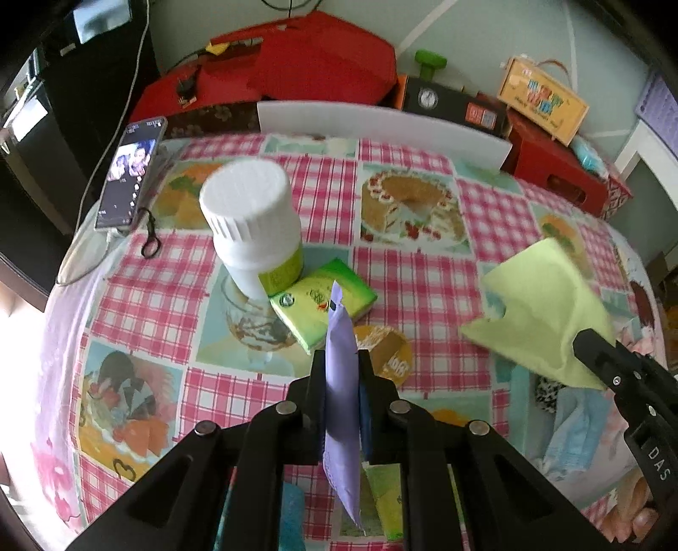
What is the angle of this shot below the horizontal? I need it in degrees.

62 degrees

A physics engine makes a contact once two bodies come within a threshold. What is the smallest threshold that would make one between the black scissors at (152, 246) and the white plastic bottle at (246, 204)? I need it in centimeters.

11.4 cm

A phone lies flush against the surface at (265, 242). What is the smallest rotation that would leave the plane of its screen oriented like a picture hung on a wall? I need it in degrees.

3 degrees

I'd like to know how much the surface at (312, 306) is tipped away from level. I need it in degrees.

4 degrees

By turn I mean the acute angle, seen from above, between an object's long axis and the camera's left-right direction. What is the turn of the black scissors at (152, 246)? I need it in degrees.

54 degrees

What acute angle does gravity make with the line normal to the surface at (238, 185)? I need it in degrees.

1 degree

